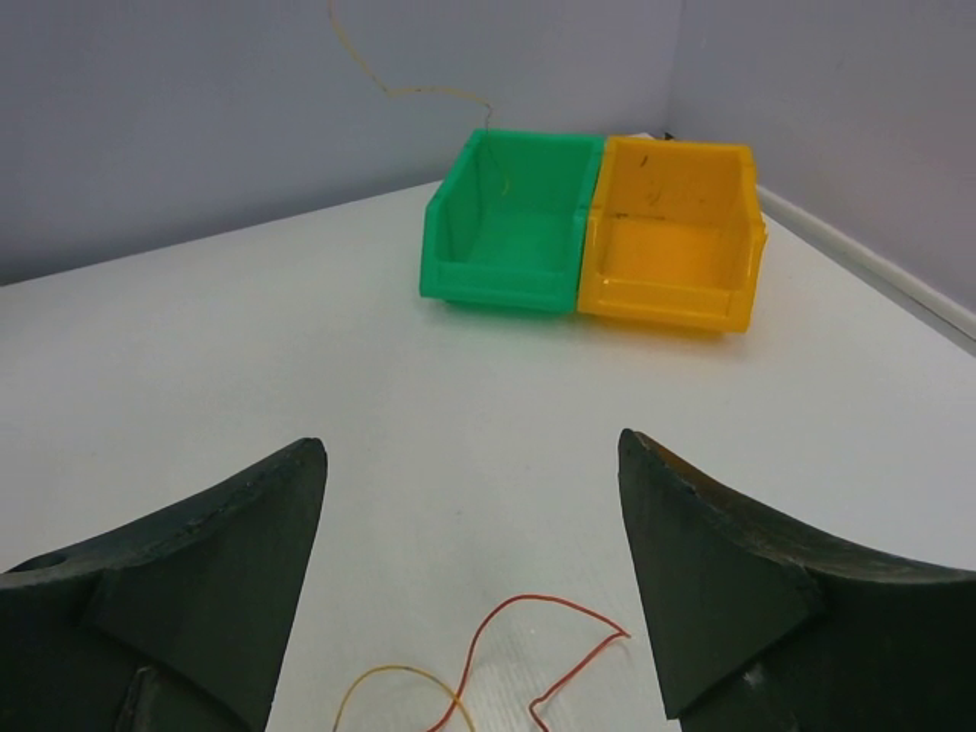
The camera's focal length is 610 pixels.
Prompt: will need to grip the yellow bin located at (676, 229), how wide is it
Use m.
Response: Approximately 0.119 m.

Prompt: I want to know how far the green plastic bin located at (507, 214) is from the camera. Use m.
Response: The camera is 0.580 m from the green plastic bin located at (507, 214).

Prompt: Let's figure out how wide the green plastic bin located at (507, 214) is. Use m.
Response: Something like 0.117 m.

